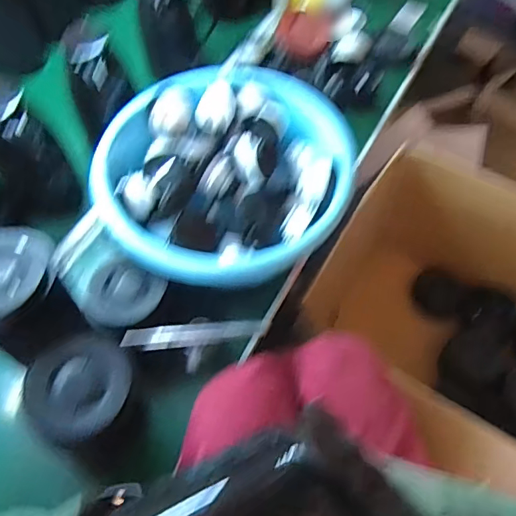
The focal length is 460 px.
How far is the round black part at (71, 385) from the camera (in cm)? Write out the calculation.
Endpoints: (76, 336), (76, 446)
True span ≈ 12.7 cm
Apparent span = 446 − 336 = 110 px
Distance from the camera = focal length × true span / apparent span = 460 × 12.7 / 110 = 53.1 cm
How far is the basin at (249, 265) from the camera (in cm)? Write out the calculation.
Endpoints: (87, 177), (355, 177)
True span ≈ 41.2 cm
Apparent span = 355 − 87 = 268 px
Distance from the camera = focal length × true span / apparent span = 460 × 41.2 / 268 = 70.7 cm
